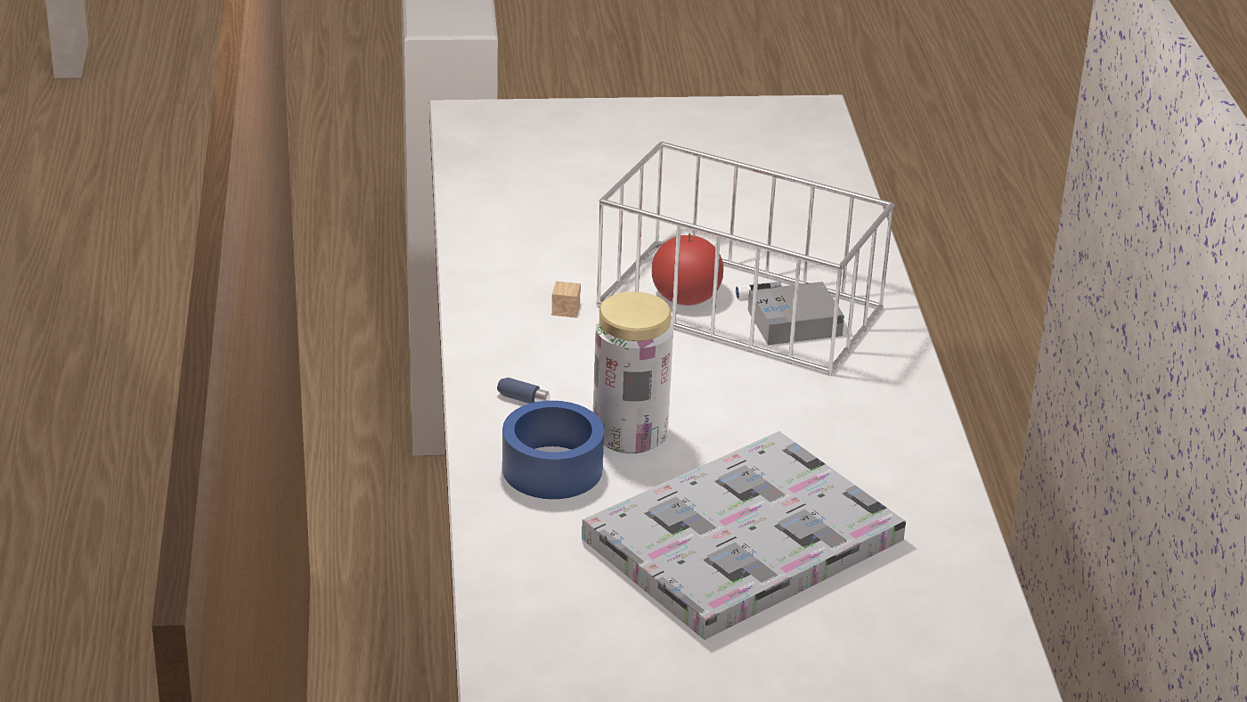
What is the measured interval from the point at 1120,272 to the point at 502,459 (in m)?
0.966

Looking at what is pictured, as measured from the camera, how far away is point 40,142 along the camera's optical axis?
444.9cm

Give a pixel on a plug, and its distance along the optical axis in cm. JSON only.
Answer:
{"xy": [522, 390], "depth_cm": 242.0}

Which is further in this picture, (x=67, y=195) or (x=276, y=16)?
(x=67, y=195)

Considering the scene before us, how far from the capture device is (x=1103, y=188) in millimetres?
2980

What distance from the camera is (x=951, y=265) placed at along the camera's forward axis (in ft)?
13.721

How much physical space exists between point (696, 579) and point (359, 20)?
2971 mm

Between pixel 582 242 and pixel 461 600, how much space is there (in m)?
0.651

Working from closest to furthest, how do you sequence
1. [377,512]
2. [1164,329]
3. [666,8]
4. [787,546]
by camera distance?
[787,546] → [1164,329] → [377,512] → [666,8]

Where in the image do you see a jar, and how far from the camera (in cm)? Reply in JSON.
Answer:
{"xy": [633, 371], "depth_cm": 230.2}

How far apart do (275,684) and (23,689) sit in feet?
2.858

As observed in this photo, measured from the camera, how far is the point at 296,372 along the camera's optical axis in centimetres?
308.7

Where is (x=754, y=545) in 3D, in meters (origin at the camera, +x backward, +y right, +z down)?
(-2.206, 0.122, 0.181)

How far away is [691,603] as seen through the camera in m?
2.133

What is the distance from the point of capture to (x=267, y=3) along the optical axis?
8.500ft

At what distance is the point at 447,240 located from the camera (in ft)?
8.845

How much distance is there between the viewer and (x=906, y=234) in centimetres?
426.8

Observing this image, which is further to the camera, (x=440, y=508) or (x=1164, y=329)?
(x=440, y=508)

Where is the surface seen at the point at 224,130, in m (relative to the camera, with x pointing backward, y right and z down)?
(-1.991, -0.336, -0.185)
